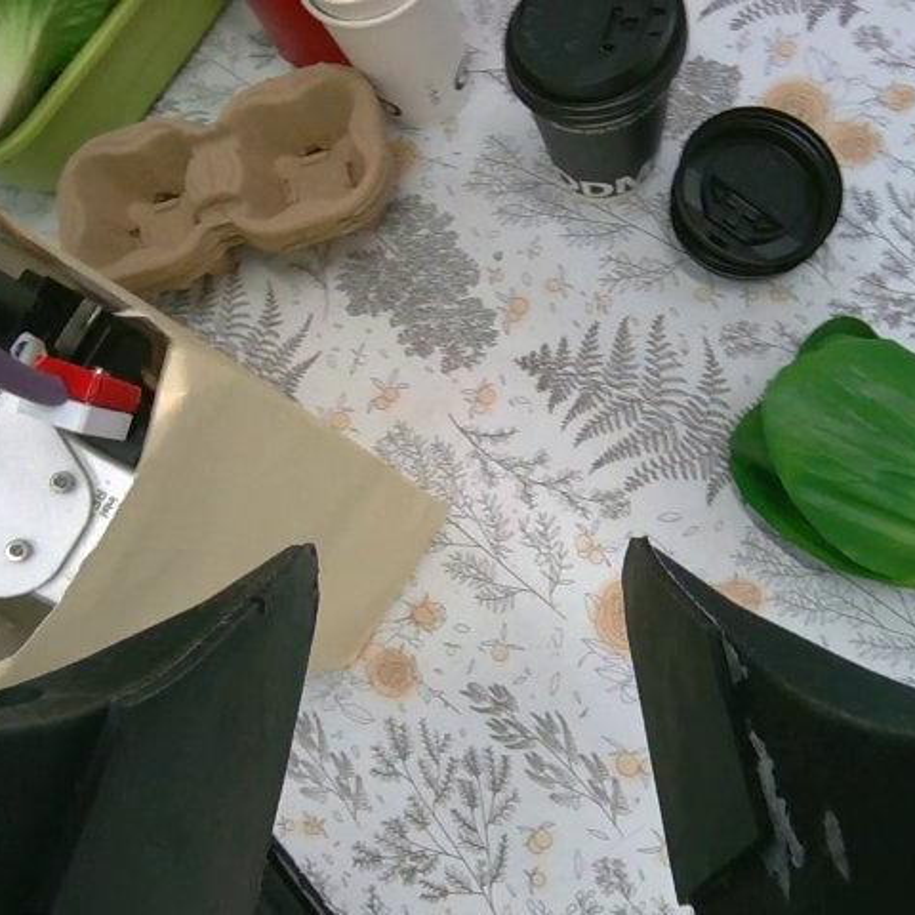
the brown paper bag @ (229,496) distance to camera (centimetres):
23.1
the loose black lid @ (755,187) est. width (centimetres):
9.1
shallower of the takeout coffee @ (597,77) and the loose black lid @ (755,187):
takeout coffee
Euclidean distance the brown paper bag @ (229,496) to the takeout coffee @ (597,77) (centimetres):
26.1
